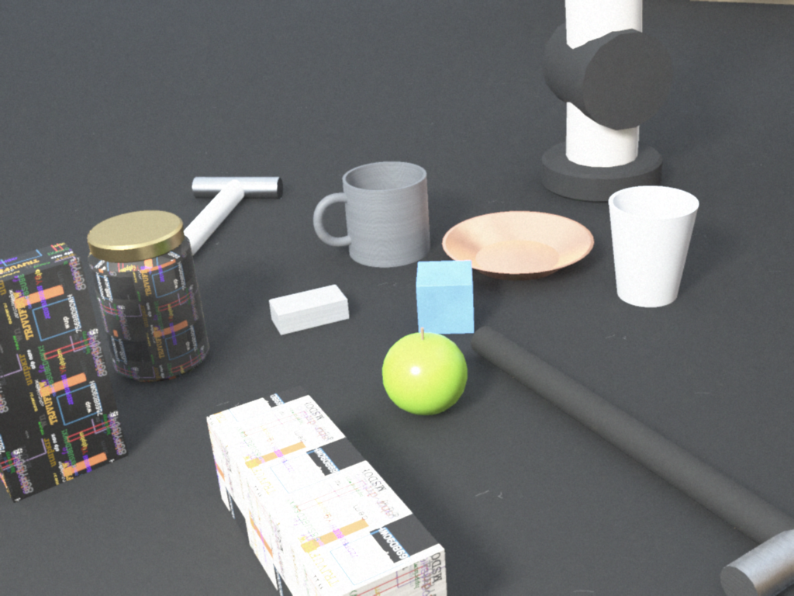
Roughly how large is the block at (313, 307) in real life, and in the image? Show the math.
True size ~ 7.1 cm
Endpoints: (271, 318), (347, 300)
Apparent size = sqrt((347 - 271)**2 + (318 - 300)**2) = 78 px
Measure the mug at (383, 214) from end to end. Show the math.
True size ~ 11.8 cm
Endpoints: (313, 218), (427, 212)
Apparent size = sqrt((427 - 313)**2 + (218 - 212)**2) = 114 px
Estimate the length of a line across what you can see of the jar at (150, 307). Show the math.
True size ~ 14.4 cm
Endpoints: (131, 213), (165, 380)
Apparent size = sqrt((165 - 131)**2 + (380 - 213)**2) = 170 px
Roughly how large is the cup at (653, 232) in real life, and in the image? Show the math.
True size ~ 11.3 cm
Endpoints: (653, 186), (653, 306)
Apparent size = 306 - 186 = 120 px
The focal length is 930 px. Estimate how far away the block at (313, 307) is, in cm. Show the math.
Distance from the camera = focal length * true size / apparent size = 930 * 7.1 / 78 = 84.7 cm
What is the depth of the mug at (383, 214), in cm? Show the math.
Distance from the camera = focal length * true size / apparent size = 930 * 11.8 / 114 = 96.3 cm
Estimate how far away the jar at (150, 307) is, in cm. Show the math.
Distance from the camera = focal length * true size / apparent size = 930 * 14.4 / 170 = 78.8 cm
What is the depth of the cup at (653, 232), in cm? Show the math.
Distance from the camera = focal length * true size / apparent size = 930 * 11.3 / 120 = 87.6 cm
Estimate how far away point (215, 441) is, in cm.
61.4
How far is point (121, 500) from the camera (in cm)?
65.8
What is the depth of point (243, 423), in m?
0.609
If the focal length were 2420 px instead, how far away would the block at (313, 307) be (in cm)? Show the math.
Distance from the camera = focal length * true size / apparent size = 2420 * 7.1 / 78 = 220.3 cm
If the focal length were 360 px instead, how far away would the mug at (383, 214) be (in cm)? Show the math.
Distance from the camera = focal length * true size / apparent size = 360 * 11.8 / 114 = 37.3 cm
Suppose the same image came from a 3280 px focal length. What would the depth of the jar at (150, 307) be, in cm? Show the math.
Distance from the camera = focal length * true size / apparent size = 3280 * 14.4 / 170 = 277.8 cm
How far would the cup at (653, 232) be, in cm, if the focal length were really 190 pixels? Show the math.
Distance from the camera = focal length * true size / apparent size = 190 * 11.3 / 120 = 17.9 cm
